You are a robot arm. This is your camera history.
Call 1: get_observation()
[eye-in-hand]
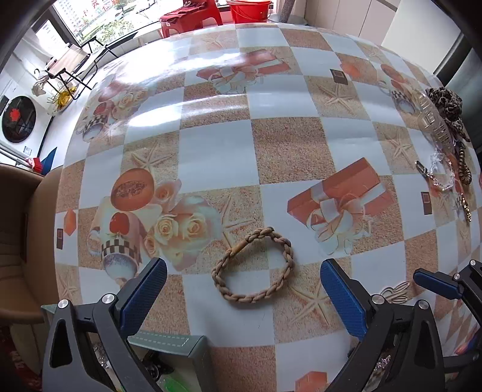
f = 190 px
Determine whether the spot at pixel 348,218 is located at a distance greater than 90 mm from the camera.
yes
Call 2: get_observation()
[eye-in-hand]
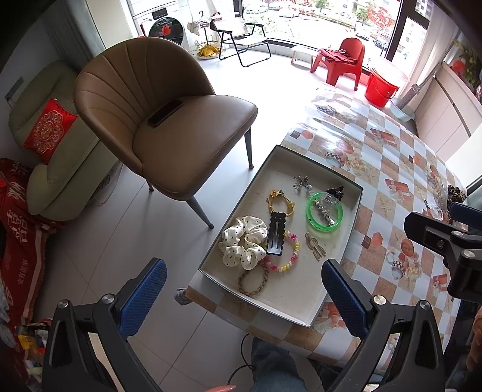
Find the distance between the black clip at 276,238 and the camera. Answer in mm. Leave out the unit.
317
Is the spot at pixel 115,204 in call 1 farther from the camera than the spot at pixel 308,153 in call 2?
no
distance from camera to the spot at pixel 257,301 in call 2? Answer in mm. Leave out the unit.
292
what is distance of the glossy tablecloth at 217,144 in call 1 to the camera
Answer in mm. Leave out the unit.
153
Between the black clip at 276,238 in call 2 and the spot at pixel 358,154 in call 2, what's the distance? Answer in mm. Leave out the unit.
323
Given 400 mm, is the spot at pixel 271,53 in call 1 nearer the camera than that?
yes
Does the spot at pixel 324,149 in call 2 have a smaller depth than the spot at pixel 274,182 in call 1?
no
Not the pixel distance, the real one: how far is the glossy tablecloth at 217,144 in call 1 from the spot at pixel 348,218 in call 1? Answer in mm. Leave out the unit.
126
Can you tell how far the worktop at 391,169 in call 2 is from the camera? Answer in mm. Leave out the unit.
387
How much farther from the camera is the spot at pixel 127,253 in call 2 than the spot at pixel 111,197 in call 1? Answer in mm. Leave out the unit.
763
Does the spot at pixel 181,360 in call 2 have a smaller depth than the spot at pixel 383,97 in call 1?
no
